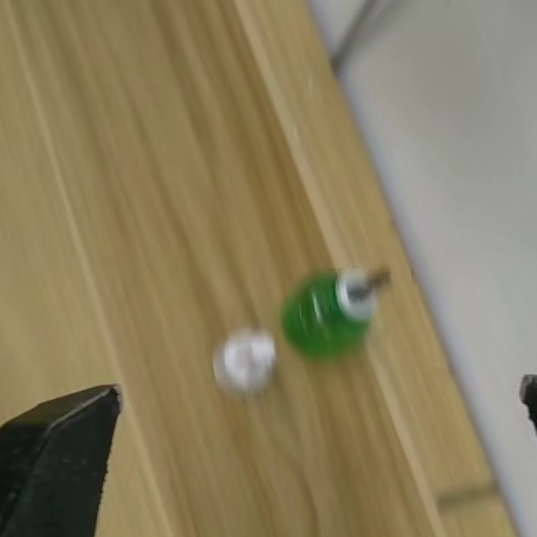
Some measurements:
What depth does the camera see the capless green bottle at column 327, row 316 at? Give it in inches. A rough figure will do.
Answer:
12 in
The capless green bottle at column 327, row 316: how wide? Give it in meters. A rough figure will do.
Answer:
0.05 m
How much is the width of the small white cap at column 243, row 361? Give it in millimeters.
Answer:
32 mm
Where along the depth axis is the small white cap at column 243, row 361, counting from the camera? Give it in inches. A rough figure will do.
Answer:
12 in
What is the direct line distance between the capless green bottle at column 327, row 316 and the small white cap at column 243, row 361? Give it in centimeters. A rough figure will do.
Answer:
5 cm
